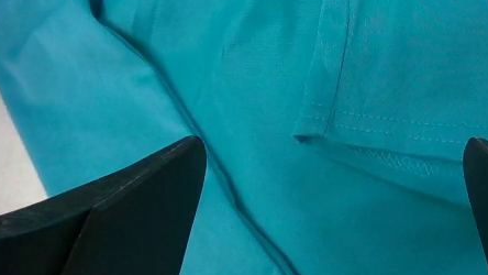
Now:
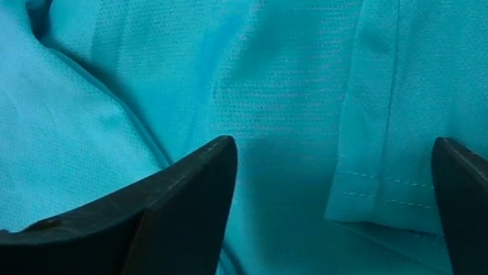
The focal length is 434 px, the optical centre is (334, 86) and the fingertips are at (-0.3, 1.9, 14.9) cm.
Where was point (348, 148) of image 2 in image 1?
[311, 88]
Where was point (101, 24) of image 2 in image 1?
[140, 8]
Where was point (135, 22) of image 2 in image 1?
[164, 6]
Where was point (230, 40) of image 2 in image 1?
[231, 18]
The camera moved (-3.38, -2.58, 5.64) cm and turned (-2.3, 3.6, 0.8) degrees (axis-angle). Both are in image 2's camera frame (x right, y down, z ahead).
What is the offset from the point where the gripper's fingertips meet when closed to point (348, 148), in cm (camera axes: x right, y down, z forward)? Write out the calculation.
In image 1: (311, 88)
Lens distortion: small
Without the rotation = (311, 88) rotated by (2.3, -3.6, -0.8) degrees = (283, 71)
Disparity in y = 71 − 148 = -77 px
Pixels from centre = 71 − 86 = -15 px
Depth = (focal length × move down − pixels from centre × move ahead) ÷ disparity = (434 × (-2.58) − (-15) × 5.64) ÷ (-77) = (-1119.72 − (-84.6)) ÷ (-77) = -1035.12 ÷ (-77) = 13.4 cm
Right of the camera = (x − centre x) × depth ÷ focal length = (348 − 334) × 13.4 ÷ 434 = 0.4 cm
Down from the camera = (y − centre y) × depth ÷ focal length = (148 − 86) × 13.4 ÷ 434 = 1.9 cm
From the fingertips = (right, down, depth) − fingertips = (0.4, 1.9, 13.4) − (-0.3, 1.9, 14.9) = (0.7, 0.0, -1.5) cm
Is that point where the fingertips would close? maybe
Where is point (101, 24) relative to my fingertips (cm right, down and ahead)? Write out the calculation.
In image 1: (140, 8)
Lens distortion: small
Without the rotation = (140, 8) rotated by (2.3, -3.6, -0.8) degrees = (103, -10)
Disparity in y = -10 − 24 = -34 px
Pixels from centre = -10 − 86 = -96 px
Depth = (focal length × move down − pixels from centre × move ahead) ÷ disparity = (434 × (-2.58) − (-96) × 5.64) ÷ (-34) = (-1119.72 − (-541.44)) ÷ (-34) = -578.28 ÷ (-34) = 17.0 cm
Right of the camera = (x − centre x) × depth ÷ focal length = (101 − 334) × 17.0 ÷ 434 = -9.1 cm
Down from the camera = (y − centre y) × depth ÷ focal length = (24 − 86) × 17.0 ÷ 434 = -2.4 cm
From the fingertips = (right, down, depth) − fingertips = (-9.1, -2.4, 17.0) − (-0.3, 1.9, 14.9) = (-8.8, -4.3, 2.1) cm
Is that point where the fingertips would close? no
